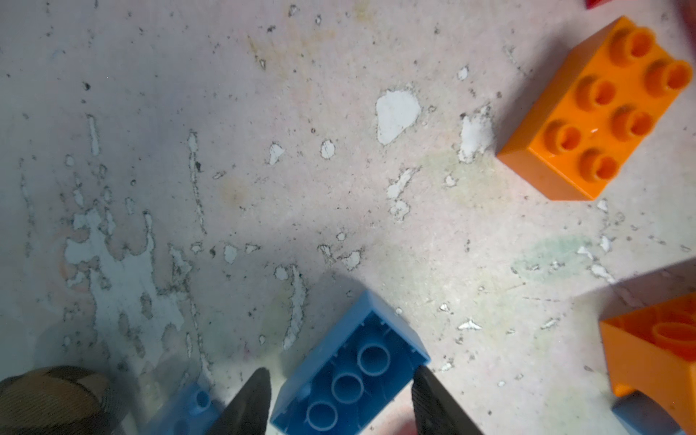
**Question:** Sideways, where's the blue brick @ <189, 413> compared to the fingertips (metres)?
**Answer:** 0.069 m to the left

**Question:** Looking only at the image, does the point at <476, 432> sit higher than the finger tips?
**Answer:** no

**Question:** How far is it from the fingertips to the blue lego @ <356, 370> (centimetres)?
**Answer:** 0.7 cm

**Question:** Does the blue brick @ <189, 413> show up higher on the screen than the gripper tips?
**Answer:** no

